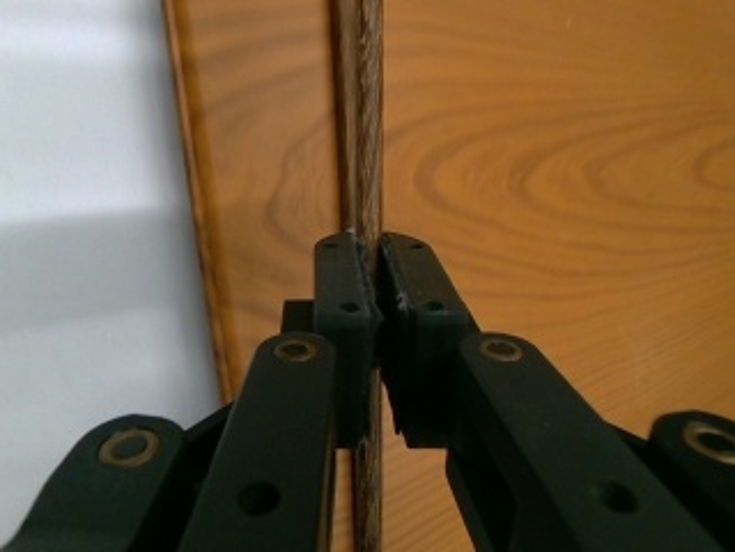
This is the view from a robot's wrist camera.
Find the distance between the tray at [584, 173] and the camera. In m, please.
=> 0.221 m.
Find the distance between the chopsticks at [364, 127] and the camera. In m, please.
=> 0.092 m.
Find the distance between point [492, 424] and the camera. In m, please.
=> 0.063 m.
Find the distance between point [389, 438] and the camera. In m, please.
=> 0.159 m.
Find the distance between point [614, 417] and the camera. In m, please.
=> 0.223 m.
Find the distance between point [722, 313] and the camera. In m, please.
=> 0.281 m.
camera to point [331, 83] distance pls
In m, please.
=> 0.157 m.
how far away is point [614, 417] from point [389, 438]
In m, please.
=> 0.120 m.
